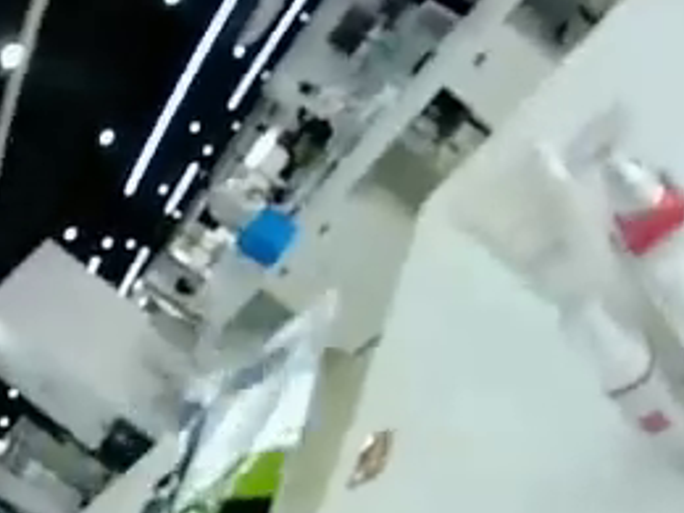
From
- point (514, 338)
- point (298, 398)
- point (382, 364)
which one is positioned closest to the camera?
point (298, 398)

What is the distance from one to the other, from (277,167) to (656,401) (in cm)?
541.0

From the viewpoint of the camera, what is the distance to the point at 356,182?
2.840 metres

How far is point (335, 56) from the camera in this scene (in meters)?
5.345

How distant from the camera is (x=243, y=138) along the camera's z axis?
5559mm

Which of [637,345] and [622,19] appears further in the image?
[622,19]

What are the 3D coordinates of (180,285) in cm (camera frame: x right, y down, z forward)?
(-146.7, 25.2, 485.9)

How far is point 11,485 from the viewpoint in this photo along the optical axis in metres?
4.606

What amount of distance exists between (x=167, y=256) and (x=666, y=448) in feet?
16.187

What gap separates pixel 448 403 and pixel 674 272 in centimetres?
34.7

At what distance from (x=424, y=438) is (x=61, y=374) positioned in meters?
4.201

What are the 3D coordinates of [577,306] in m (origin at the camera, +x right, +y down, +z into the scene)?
(0.109, 0.019, 0.236)

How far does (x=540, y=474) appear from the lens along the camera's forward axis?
13.37 inches

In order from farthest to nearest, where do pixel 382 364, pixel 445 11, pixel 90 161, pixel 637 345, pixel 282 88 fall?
pixel 282 88
pixel 90 161
pixel 445 11
pixel 382 364
pixel 637 345

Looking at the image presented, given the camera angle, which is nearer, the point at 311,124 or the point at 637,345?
the point at 637,345

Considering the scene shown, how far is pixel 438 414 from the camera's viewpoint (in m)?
0.520

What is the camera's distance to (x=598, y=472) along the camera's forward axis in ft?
0.970

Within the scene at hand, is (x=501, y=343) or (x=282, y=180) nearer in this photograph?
(x=501, y=343)

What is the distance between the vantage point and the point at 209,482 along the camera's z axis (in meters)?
0.184

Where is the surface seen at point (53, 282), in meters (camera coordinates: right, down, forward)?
(-2.441, 0.177, 4.245)

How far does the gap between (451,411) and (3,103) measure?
10.972ft

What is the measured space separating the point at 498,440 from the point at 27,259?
4.797 metres

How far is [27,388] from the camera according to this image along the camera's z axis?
406.4 centimetres
